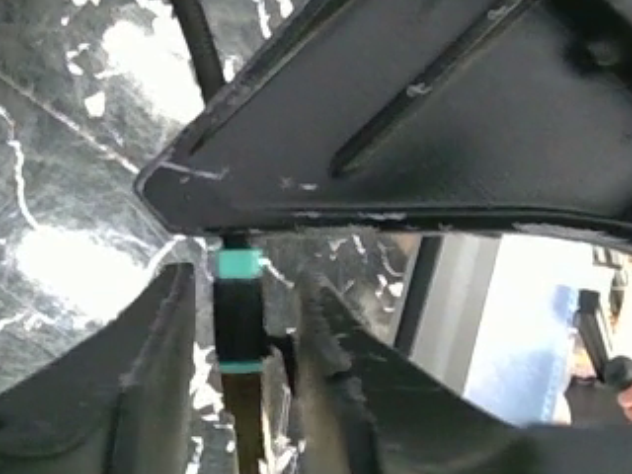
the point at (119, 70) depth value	209 millimeters
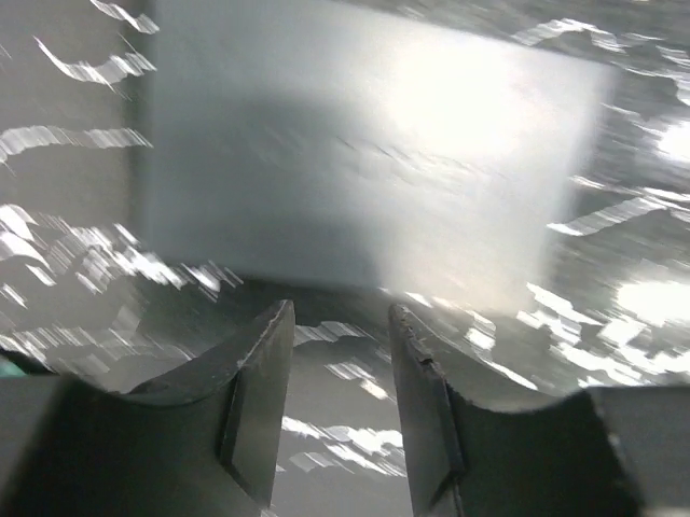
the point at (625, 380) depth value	215 millimeters
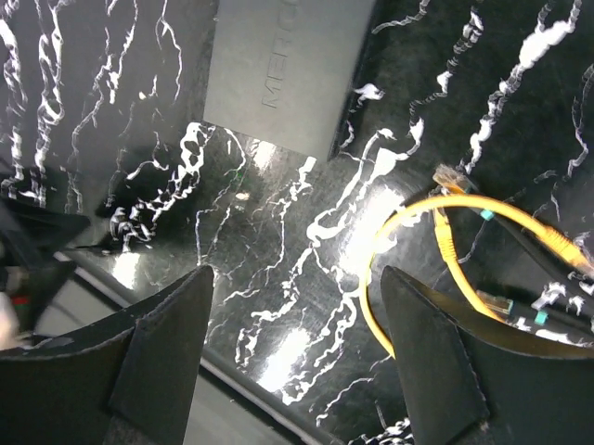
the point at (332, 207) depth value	280 millimeters
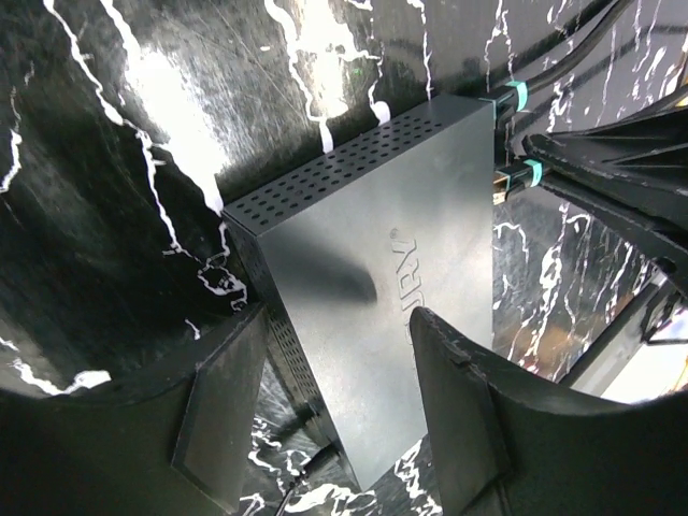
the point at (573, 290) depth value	347 millimeters
